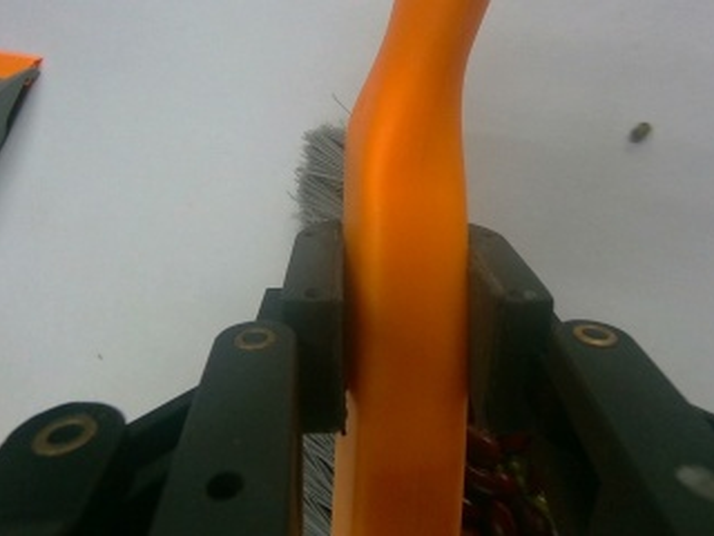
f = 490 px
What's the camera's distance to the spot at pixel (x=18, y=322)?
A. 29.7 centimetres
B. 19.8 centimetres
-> B. 19.8 centimetres
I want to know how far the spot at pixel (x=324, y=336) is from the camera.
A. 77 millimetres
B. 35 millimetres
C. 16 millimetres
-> A. 77 millimetres
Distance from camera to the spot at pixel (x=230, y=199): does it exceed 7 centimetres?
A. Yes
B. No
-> A. Yes
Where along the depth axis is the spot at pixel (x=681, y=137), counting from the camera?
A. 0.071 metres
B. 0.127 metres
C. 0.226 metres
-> B. 0.127 metres
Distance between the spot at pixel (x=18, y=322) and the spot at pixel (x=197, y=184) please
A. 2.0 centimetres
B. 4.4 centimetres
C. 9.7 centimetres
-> C. 9.7 centimetres
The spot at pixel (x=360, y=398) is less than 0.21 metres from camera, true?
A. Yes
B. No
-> A. Yes
